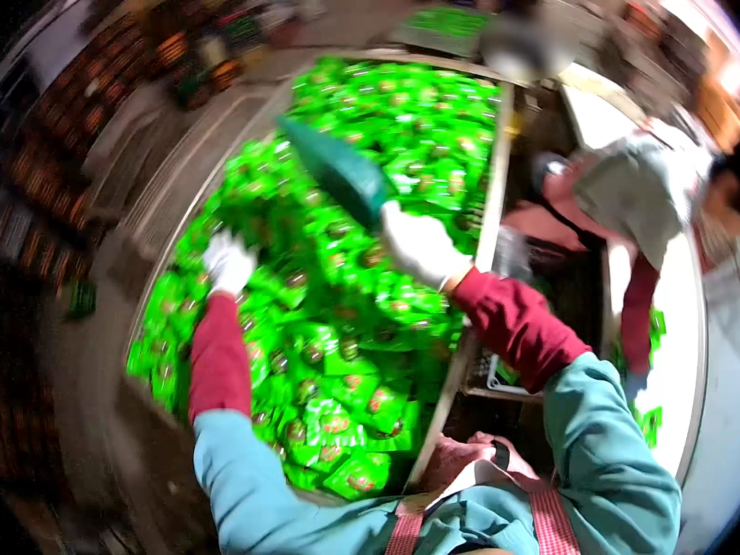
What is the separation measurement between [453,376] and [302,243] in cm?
38.4

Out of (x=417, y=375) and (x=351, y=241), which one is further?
(x=351, y=241)

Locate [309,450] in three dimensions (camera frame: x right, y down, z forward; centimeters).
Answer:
(-9.7, 27.8, 38.5)

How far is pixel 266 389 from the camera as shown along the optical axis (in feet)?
1.476

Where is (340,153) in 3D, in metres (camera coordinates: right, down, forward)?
(-0.076, -0.314, 0.669)

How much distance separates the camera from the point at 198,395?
0.309 metres

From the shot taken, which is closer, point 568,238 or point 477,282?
point 477,282

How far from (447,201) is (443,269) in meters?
0.292

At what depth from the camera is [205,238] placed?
0.533 meters

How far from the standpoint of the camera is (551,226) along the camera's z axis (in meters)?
0.676

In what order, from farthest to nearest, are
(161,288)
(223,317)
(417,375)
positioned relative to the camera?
(161,288) > (417,375) > (223,317)

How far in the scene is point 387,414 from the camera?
41.7cm

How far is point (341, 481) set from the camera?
36.3cm

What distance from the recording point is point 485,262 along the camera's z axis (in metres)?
0.451

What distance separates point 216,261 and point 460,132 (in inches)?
23.34

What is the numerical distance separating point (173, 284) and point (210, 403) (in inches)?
14.17

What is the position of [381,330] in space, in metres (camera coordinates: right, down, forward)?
(0.018, 0.088, 0.464)

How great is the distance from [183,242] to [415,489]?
0.699 meters

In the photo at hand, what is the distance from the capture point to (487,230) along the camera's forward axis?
0.471 m

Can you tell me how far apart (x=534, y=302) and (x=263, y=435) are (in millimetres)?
479

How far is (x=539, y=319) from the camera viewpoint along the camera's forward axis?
289 millimetres

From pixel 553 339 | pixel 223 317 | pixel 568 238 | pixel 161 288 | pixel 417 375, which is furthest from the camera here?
pixel 568 238
